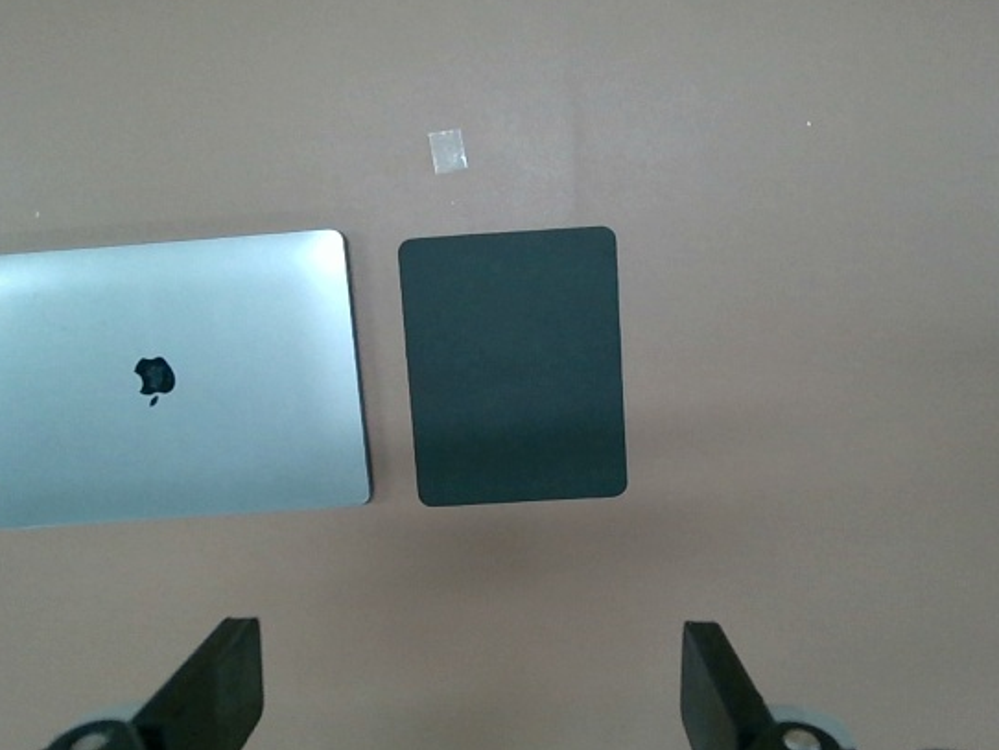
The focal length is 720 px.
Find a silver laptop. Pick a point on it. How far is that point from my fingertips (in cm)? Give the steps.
Where the fingertips would meet: pixel (473, 637), depth ≈ 16.4 cm
Silver laptop: pixel (163, 378), depth ≈ 54.4 cm
Ahead = object depth − fingertip depth = 54.4 − 16.4 = 38.0 cm
Right of the fingertips ≈ -26.1 cm
Down from the fingertips ≈ -5.4 cm
Total distance = √(ahead² + right² + down²) = √(38.0² + (-26.1)² + (-5.4)²) = 46.4 cm
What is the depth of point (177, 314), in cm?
53.7
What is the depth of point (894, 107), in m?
0.52
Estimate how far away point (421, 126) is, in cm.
52.2
